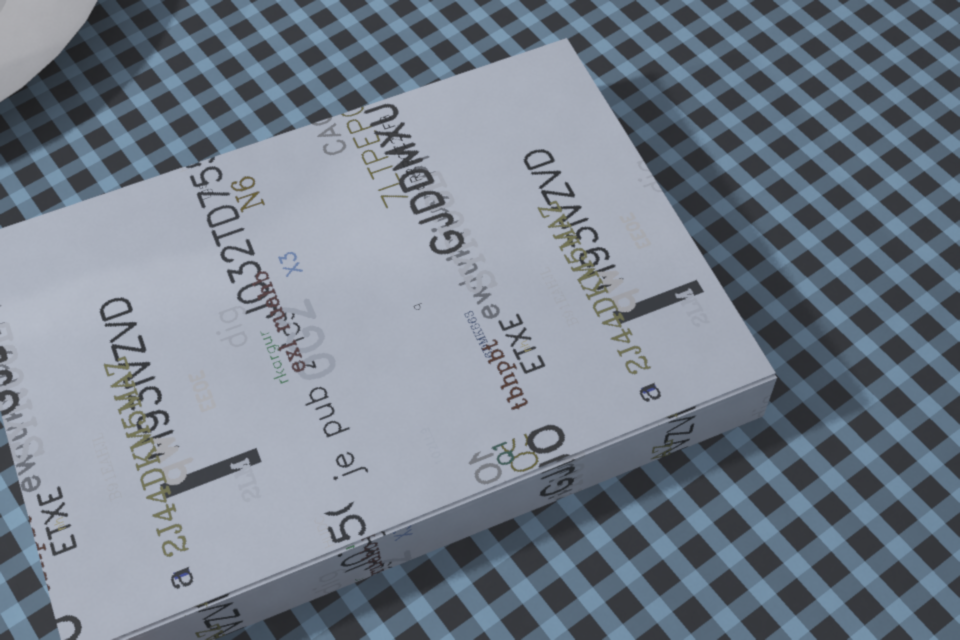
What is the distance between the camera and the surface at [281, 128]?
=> 425 mm or so.
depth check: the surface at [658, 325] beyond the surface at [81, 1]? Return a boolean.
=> False
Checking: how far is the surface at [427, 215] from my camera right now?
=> Maybe 377 mm.
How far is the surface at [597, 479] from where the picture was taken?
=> That's 356 mm.
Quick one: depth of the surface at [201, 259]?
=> Close to 371 mm.
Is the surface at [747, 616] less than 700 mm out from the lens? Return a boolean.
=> True
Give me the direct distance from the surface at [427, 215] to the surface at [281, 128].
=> That's roughly 75 mm.
